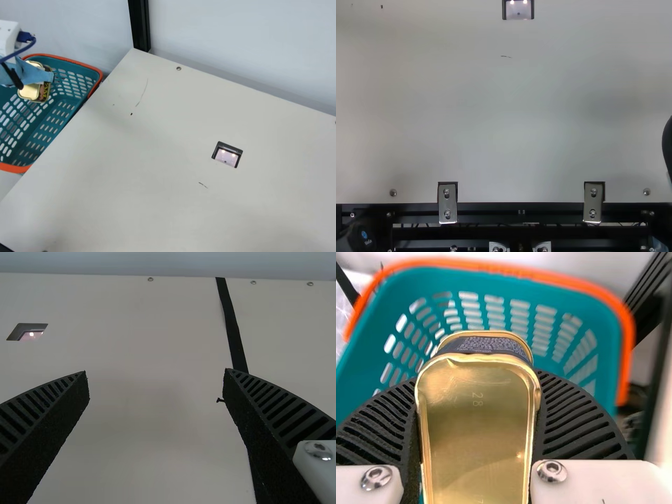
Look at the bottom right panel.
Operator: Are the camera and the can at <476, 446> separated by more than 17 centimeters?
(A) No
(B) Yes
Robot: A
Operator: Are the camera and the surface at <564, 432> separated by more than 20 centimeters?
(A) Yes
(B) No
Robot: B
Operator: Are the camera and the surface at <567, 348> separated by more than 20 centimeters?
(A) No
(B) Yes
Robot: B
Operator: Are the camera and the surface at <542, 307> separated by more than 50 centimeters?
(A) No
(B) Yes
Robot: A
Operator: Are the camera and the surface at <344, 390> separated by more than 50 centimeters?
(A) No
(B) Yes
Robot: A
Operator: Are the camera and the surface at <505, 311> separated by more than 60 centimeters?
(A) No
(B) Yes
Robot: A
